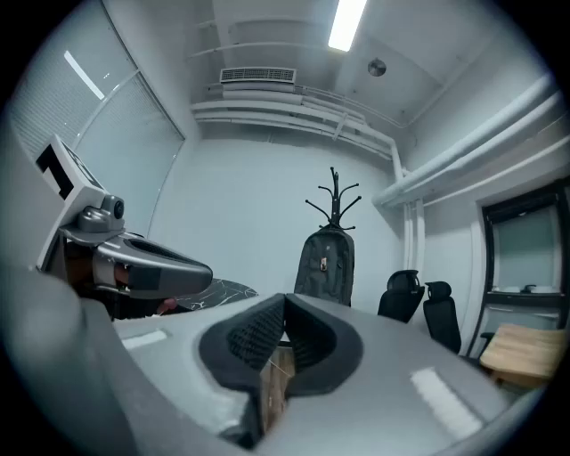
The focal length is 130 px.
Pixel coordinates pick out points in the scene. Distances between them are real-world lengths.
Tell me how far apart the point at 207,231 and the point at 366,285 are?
209.6 cm

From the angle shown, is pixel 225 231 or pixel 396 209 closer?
pixel 225 231

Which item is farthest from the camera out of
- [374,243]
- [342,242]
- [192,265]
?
[374,243]

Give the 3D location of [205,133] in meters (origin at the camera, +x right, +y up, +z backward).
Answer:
(-1.308, 1.527, -1.738)

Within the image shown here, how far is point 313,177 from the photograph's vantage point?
66.81 inches

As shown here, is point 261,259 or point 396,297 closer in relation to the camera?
point 396,297

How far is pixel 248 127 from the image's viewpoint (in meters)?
1.791

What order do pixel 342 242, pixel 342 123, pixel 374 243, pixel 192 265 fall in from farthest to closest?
1. pixel 374 243
2. pixel 342 123
3. pixel 342 242
4. pixel 192 265

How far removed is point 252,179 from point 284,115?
0.938 m

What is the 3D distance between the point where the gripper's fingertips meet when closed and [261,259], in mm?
1410

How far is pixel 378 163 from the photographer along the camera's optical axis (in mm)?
1846

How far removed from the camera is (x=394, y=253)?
1.618 meters

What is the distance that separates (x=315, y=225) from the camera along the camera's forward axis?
1.575m

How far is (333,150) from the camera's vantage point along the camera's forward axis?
71.52 inches

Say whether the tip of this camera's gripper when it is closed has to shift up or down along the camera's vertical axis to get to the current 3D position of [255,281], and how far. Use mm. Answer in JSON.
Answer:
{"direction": "down", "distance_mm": 557}

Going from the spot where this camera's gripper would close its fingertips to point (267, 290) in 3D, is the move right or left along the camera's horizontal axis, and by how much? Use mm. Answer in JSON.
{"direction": "left", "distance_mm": 191}

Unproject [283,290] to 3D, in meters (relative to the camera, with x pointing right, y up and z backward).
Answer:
(-0.021, -0.708, -1.403)

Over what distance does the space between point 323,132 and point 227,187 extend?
1.454 metres

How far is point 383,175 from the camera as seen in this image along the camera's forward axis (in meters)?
1.819

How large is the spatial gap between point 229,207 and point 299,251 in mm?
986

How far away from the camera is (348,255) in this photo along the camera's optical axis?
0.631 metres

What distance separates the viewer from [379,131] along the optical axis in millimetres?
1491

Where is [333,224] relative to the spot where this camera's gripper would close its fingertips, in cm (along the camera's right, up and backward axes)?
(28.9, 6.4, -66.0)

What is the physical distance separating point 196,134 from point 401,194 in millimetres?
2963

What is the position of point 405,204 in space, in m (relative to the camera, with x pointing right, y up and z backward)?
(1.586, 0.296, -1.418)

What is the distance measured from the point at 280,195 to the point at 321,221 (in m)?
0.588

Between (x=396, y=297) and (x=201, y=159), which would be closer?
(x=396, y=297)
